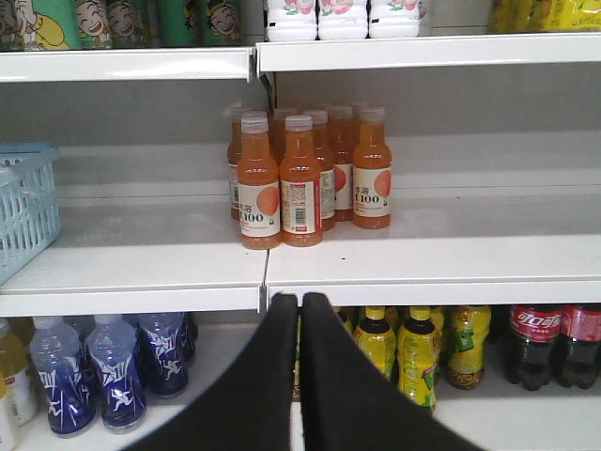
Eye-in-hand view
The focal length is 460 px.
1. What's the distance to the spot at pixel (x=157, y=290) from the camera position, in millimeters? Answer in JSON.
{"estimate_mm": 615}
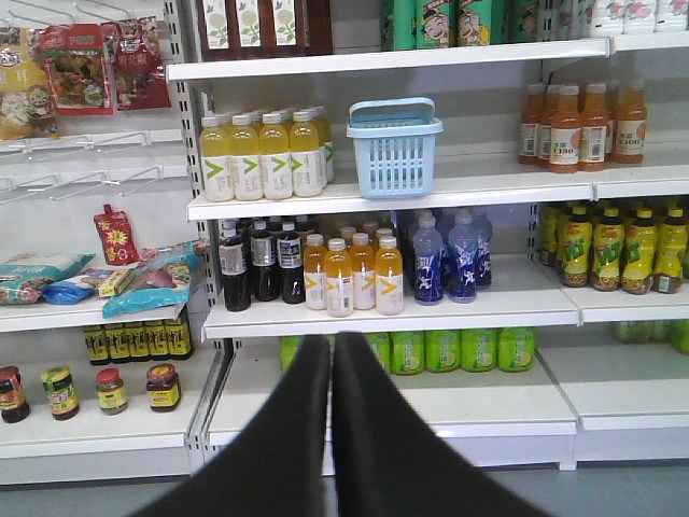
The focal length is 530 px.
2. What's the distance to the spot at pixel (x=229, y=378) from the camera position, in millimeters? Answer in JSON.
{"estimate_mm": 1511}
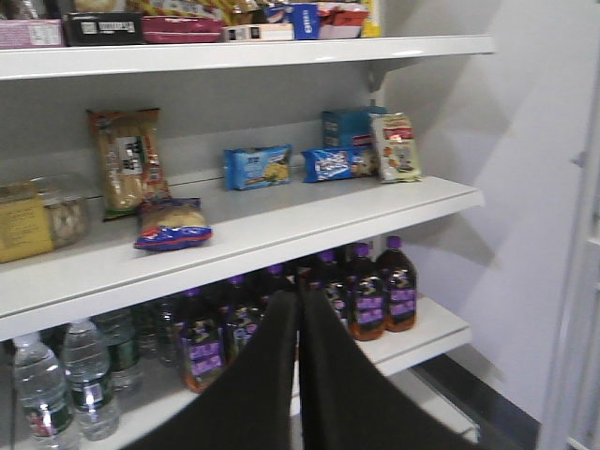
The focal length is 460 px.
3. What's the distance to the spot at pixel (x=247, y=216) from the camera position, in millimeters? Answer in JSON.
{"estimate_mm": 872}
